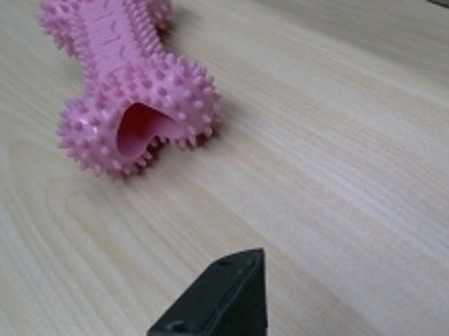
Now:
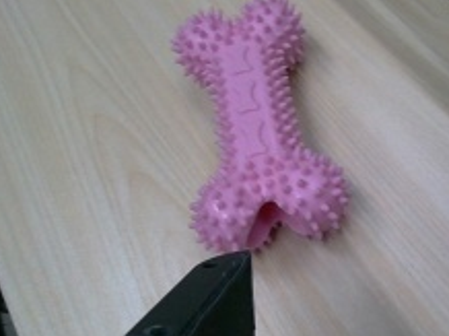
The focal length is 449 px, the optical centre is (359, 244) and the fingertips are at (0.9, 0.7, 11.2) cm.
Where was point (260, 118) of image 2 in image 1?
[121, 44]
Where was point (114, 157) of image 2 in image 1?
out of view
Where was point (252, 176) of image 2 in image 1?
[114, 84]
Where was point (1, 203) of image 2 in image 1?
out of view
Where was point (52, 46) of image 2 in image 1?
out of view
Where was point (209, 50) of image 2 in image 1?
[70, 10]
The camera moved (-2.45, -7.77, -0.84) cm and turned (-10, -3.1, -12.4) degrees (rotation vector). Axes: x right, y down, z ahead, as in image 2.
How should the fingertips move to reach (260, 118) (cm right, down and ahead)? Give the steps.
Match in image 1: (121, 44)
Lens distortion: small
With the camera's turn undone = (121, 44) rotated by (10, 3.1, 12.4) degrees = (188, -102)
Shift in y = -102 - 118 = -220 px
Pixels from centre = -102 - 244 = -346 px
Depth = (focal length · move down - pixels from centre · move ahead) / shift = (449 · (-7.77) - (-346) · (-0.84)) / (-220) = (-3488.73 - 290.64) / (-220) = -3779.37 / (-220) = 17.2 cm
Right of the camera = (x - centre x) · depth / focal length = (260 - 359) · 17.2 / 449 = -3.8 cm
Down from the camera = (y - centre y) · depth / focal length = (118 - 244) · 17.2 / 449 = -4.8 cm
Offset = (right, down, depth) - fingertips = (-3.8, -4.8, 17.2) - (0.9, 0.7, 11.2) = (-4.7, -5.5, 6.0) cm
Would closing now pinch that exact spot? no
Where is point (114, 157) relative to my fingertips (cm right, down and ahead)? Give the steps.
Match in image 1: out of view, so can't triangulate
Estimated depth ≈ 20.5 cm
Right of the camera = (x - centre x) · depth / focal length = (114 - 359) · 20.5 / 449 = -11.2 cm
Down from the camera = (y - centre y) · depth / focal length = (157 - 244) · 20.5 / 449 = -4.0 cm
Offset = (right, down, depth) - fingertips = (-11.2, -4.0, 20.5) - (0.9, 0.7, 11.2) = (-12.1, -4.7, 9.3) cm
Would closing now pinch that exact spot? no
